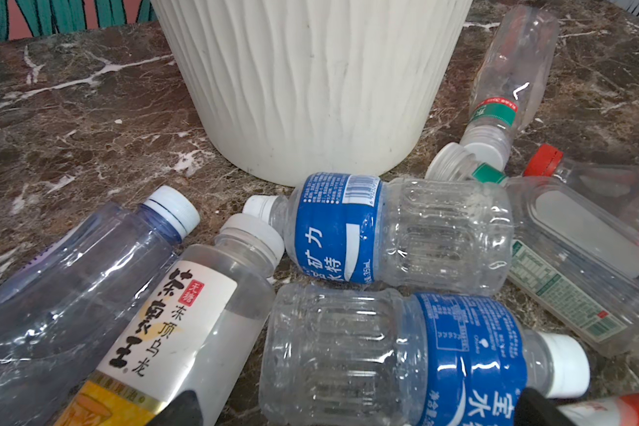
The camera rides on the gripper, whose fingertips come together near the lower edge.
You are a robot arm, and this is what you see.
The left-right offset of the blue-labelled bottle near (x=468, y=362) with respect to the end effector is 51 millimeters to the right.
Distance from the claw tips to the yellow-labelled tea bottle near (x=159, y=341) is estimated at 97 millimeters.
Moving straight along its axis, the tool tip reaches the level of the blue-labelled bottle near (x=468, y=362) after 41 millimeters.
